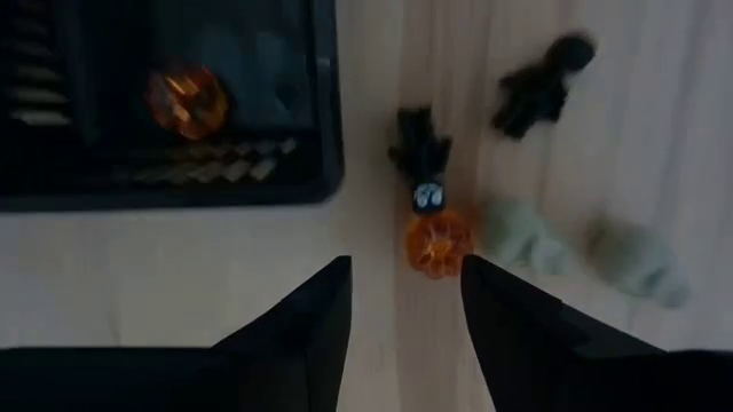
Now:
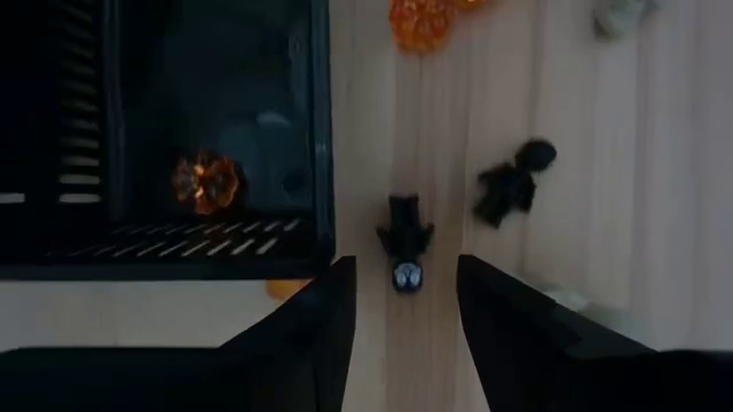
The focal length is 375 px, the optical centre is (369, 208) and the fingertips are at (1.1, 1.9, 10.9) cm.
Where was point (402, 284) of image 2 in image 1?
[423, 205]
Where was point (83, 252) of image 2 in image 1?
[58, 181]
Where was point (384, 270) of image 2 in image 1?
[399, 194]
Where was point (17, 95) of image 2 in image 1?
out of view
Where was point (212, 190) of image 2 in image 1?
[198, 111]
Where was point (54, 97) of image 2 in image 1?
out of view
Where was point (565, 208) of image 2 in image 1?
[597, 116]
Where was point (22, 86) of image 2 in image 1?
out of view
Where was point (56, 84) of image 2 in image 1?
out of view
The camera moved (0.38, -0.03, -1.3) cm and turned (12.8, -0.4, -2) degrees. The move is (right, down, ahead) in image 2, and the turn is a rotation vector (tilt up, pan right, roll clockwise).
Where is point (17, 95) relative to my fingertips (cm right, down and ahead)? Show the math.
Same point in image 1: out of view, so can't triangulate
Depth ≈ 11.7 cm
Right of the camera = (x - centre x) * depth / focal length = (17 - 369) * 11.7 / 375 = -11.0 cm
Down from the camera = (y - centre y) * depth / focal length = (95 - 208) * 11.7 / 375 = -3.5 cm
Offset = (right, down, depth) - fingertips = (-11.0, -3.5, 11.7) - (1.1, 1.9, 10.9) = (-12.1, -5.4, 0.8) cm
Between the fingers? no
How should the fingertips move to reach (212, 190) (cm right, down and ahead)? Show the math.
Same point in image 1: (198, 111)
Lens distortion: small
With the camera's turn undone = (198, 111) rotated by (-12.8, 0.4, 2) degrees = (209, 191)
Shift in x = 209 - 212 = -3 px, too small to triangulate
Depth ≈ 13.9 cm
Right of the camera = (x - centre x) * depth / focal length = (212 - 369) * 13.9 / 375 = -5.8 cm
Down from the camera = (y - centre y) * depth / focal length = (190 - 208) * 13.9 / 375 = -0.7 cm
Offset = (right, down, depth) - fingertips = (-5.8, -0.7, 13.9) - (1.1, 1.9, 10.9) = (-6.9, -2.6, 3.0) cm
Between the fingers? no
